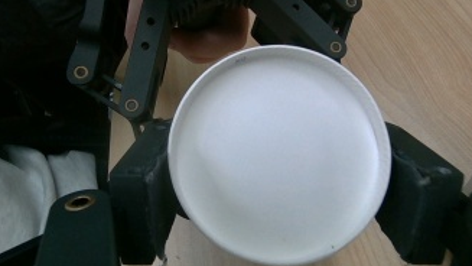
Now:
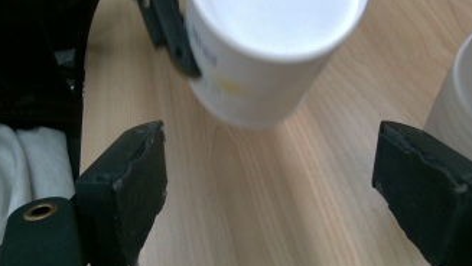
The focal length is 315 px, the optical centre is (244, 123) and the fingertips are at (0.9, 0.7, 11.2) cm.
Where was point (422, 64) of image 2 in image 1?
[466, 90]
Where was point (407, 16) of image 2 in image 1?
[448, 35]
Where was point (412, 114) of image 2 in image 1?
[456, 150]
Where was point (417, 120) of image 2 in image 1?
[464, 159]
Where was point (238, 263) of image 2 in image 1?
out of view
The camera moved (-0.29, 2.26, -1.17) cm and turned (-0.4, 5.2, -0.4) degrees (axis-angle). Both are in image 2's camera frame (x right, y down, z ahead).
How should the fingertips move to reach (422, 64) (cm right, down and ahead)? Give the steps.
Same point in image 1: (466, 90)
Lens distortion: small
With the camera's turn undone = (466, 90) rotated by (0.4, -5.2, 0.4) degrees = (426, 91)
Parallax in y = 91 - 64 = 27 px
Pixels from centre = 91 - 123 = -32 px
Depth = (focal length * move down - pixels from centre * move ahead) / parallax = (315 * 2.26 - (-32) * (-1.17)) / 27 = (711.9 - 37.44) / 27 = 674.46 / 27 = 25.0 cm
Right of the camera = (x - centre x) * depth / focal length = (422 - 244) * 25.0 / 315 = 14.1 cm
Down from the camera = (y - centre y) * depth / focal length = (64 - 123) * 25.0 / 315 = -4.7 cm
Offset = (right, down, depth) - fingertips = (14.1, -4.7, 25.0) - (0.9, 0.7, 11.2) = (13.2, -5.4, 13.8) cm
Would closing now pinch that exact spot? no
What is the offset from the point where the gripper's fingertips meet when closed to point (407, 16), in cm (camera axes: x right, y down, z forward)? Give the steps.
Same point in image 1: (448, 35)
Lens distortion: small
With the camera's turn undone = (448, 35) rotated by (0.4, -5.2, 0.4) degrees = (410, 39)
Parallax in y = 39 - 16 = 23 px
Pixels from centre = 39 - 123 = -84 px
Depth = (focal length * move down - pixels from centre * move ahead) / parallax = (315 * 2.26 - (-84) * (-1.17)) / 23 = (711.9 - 98.28) / 23 = 613.62 / 23 = 26.7 cm
Right of the camera ~ 14.0 cm
Down from the camera ~ -9.2 cm
Offset = (right, down, depth) - fingertips = (14.0, -9.2, 26.7) - (0.9, 0.7, 11.2) = (13.1, -9.9, 15.5) cm
Would closing now pinch that exact spot? no
